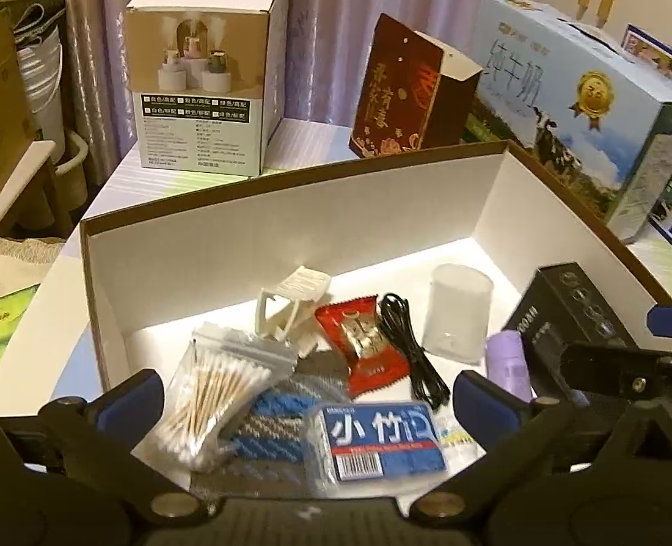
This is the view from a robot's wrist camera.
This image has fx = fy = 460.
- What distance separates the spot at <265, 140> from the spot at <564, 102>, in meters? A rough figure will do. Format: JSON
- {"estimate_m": 0.32}
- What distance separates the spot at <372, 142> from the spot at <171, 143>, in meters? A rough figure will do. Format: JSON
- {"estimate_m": 0.22}
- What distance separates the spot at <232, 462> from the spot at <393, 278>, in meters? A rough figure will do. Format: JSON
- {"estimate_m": 0.21}
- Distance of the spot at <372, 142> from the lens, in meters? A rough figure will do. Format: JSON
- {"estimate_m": 0.49}
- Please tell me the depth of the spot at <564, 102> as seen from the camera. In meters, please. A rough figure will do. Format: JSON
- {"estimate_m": 0.41}
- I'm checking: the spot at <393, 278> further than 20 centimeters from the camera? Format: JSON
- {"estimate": true}
